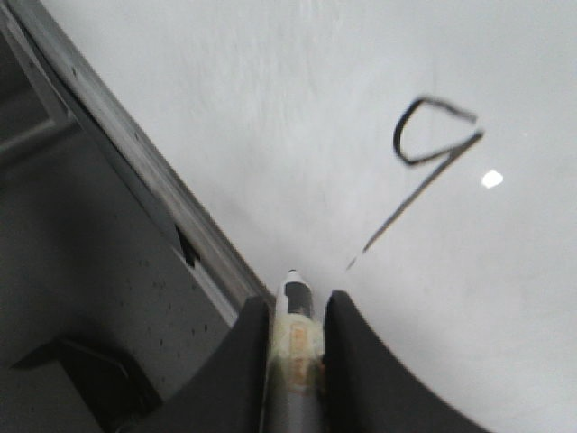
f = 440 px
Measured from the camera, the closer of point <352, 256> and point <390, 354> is point <390, 354>.
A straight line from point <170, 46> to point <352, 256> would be 15 cm long.
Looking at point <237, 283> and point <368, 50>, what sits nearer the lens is point <368, 50>.
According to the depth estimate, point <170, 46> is 25 cm from the camera.
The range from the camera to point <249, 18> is 22 cm.
